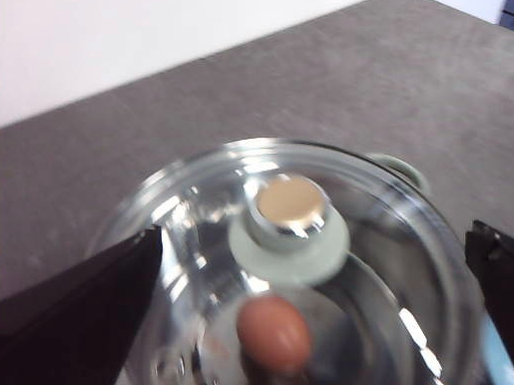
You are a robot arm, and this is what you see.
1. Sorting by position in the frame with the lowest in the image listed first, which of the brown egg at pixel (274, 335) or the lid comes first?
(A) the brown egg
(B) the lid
A
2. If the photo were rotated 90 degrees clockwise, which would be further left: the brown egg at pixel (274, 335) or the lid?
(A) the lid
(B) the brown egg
B
